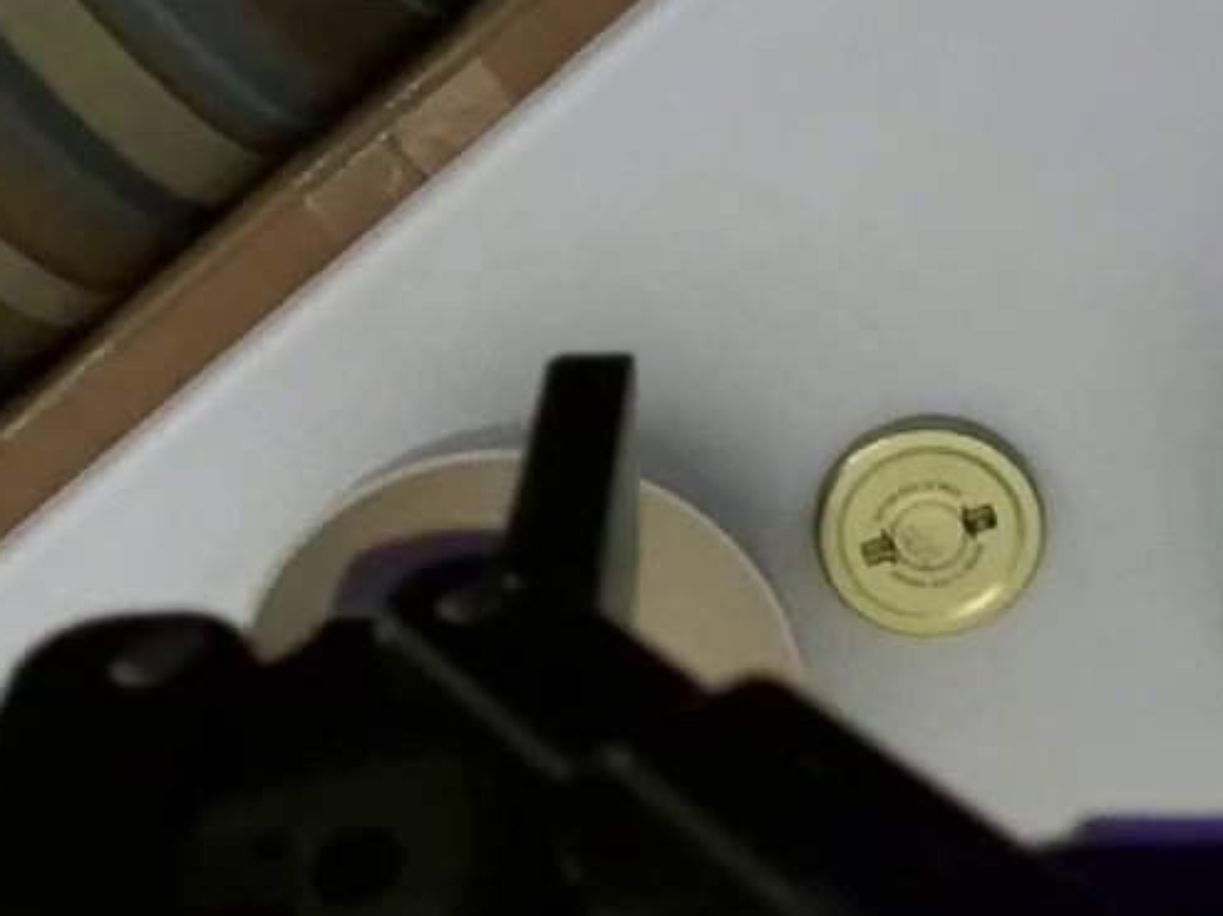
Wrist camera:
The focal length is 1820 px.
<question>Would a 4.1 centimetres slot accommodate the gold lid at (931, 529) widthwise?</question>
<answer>no</answer>
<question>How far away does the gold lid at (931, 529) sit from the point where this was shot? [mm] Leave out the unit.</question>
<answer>538</answer>
